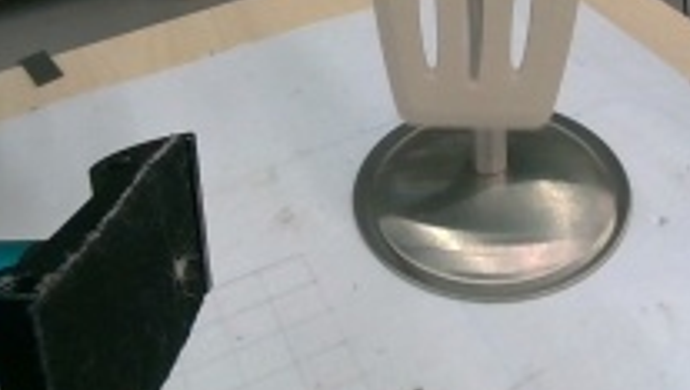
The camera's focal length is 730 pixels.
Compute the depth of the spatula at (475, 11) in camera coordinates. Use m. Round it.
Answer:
0.29
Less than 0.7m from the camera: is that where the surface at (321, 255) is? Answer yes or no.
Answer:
yes
